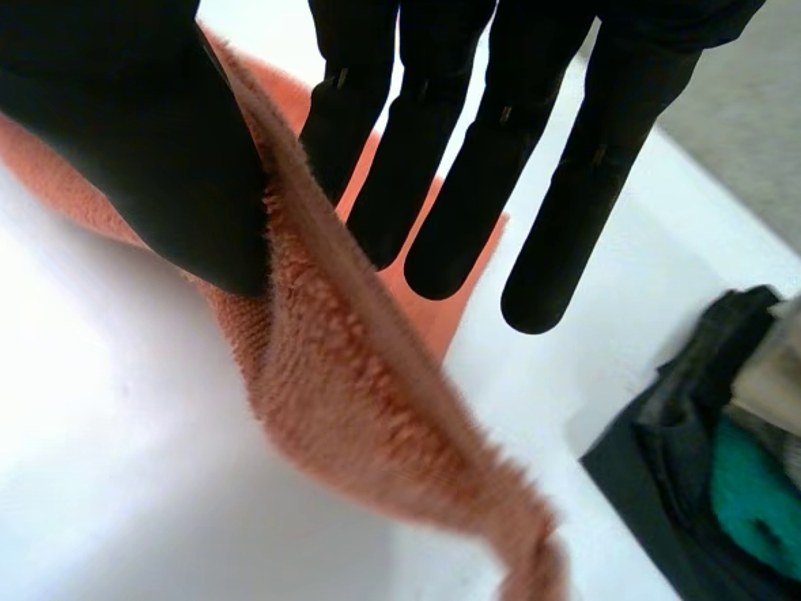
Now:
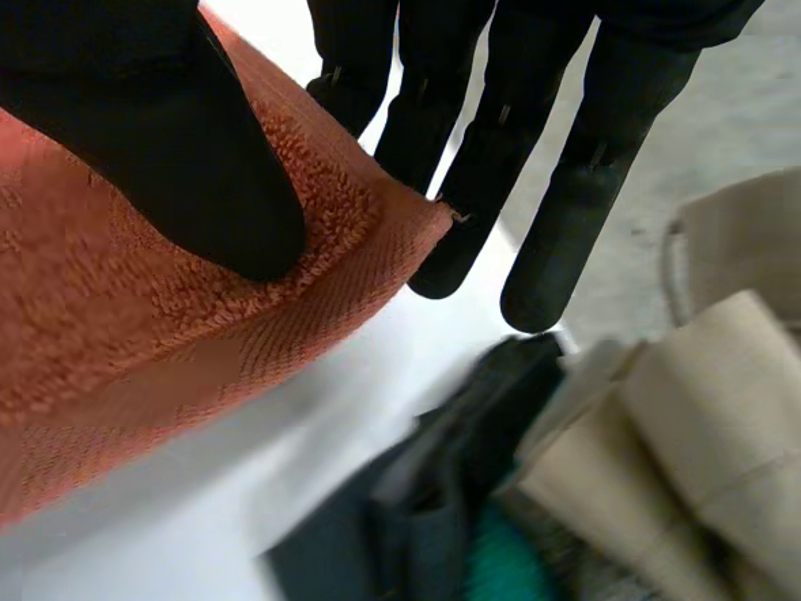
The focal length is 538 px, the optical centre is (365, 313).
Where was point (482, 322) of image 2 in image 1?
[701, 281]
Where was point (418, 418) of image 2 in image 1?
[659, 369]
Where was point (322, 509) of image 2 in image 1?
[608, 431]
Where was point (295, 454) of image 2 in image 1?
[583, 402]
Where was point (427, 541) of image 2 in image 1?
[679, 440]
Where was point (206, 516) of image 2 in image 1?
[546, 439]
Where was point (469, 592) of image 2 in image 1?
[714, 468]
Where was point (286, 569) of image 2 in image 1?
[595, 464]
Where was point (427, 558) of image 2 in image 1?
[681, 450]
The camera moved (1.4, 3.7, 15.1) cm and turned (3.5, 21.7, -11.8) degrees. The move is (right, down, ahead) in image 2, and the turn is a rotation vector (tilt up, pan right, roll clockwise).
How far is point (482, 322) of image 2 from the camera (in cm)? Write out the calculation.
Match in image 1: (701, 281)
Lens distortion: small
Without the rotation = (701, 281) rotated by (-3.5, -21.7, 11.8) degrees = (460, 357)
Parallax in y = 357 - 322 = 35 px
Pixels from centre = 357 - 313 = 44 px
Depth = (focal length · move down - pixels from centre · move ahead) / parallax = (538 · 3.7 - 44 · 15.1) / 35 = (1990.6 - 664.4) / 35 = 1326.2 / 35 = 37.9 cm
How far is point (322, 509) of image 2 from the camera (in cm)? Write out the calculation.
Match in image 1: (608, 431)
Lens distortion: small
Without the rotation = (608, 431) rotated by (-3.5, -21.7, 11.8) degrees = (363, 479)
Parallax in x = 363 - 322 = 41 px
Pixels from centre = 363 - 365 = -2 px
Depth = (focal length · move right - pixels from centre · move ahead) / parallax = (538 · 1.4 - (-2) · 15.1) / 41 = (753.2 - (-30.2)) / 41 = 783.4 / 41 = 19.1 cm
